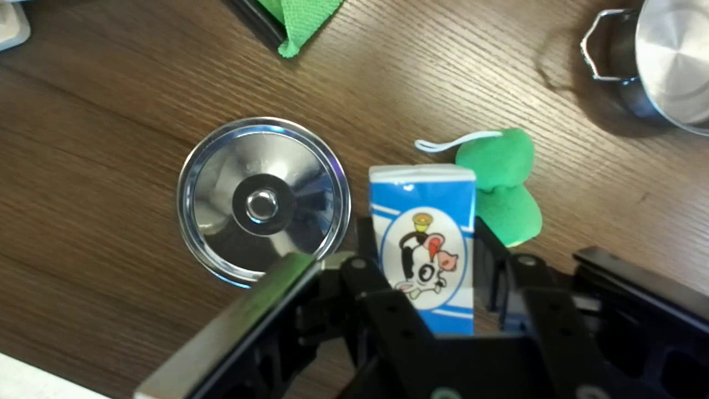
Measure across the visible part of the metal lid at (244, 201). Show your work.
Physical size ≈ 10.0 cm
Edges: (180, 228), (340, 163)
Apparent size = sqrt((340 - 180)^2 + (228 - 163)^2) = 173 px
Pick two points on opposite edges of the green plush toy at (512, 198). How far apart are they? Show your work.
Physical size ≈ 6.1 cm
Edges: (487, 137), (529, 239)
Apparent size = sqrt((529 - 487)^2 + (239 - 137)^2) = 110 px
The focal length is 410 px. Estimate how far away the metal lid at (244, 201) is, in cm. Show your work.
Depth = focal length * physical size / apparent size = 410 * 10.0 / 173 = 23.7 cm
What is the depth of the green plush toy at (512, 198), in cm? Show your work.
Depth = focal length * physical size / apparent size = 410 * 6.1 / 110 = 22.7 cm
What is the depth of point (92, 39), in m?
0.224
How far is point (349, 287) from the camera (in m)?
0.114
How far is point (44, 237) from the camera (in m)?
0.235
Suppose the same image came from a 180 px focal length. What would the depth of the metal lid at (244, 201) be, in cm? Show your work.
Depth = focal length * physical size / apparent size = 180 * 10.0 / 173 = 10.4 cm
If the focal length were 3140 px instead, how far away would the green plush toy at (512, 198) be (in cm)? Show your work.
Depth = focal length * physical size / apparent size = 3140 * 6.1 / 110 = 174.1 cm
